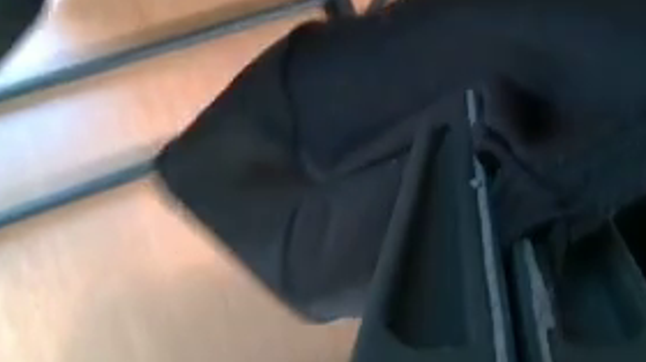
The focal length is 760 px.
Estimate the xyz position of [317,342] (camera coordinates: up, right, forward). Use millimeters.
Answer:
(-230, -5, 1102)

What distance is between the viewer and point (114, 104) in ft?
3.630

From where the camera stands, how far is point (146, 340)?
1065 millimetres

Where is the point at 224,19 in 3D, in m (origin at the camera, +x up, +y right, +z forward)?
(0.243, -0.143, 1.144)

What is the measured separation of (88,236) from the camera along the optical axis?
1076 mm

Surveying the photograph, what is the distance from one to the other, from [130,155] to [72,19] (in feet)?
0.697

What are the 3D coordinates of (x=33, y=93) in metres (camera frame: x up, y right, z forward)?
(0.123, -0.394, 1.095)

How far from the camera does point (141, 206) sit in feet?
3.584

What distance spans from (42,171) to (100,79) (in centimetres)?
14.9

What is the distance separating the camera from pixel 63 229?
1.073 meters

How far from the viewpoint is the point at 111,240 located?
107.8 cm

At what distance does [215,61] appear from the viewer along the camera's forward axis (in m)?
1.137

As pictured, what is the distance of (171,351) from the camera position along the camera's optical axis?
3.502ft

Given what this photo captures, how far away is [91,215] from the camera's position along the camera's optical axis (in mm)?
1081
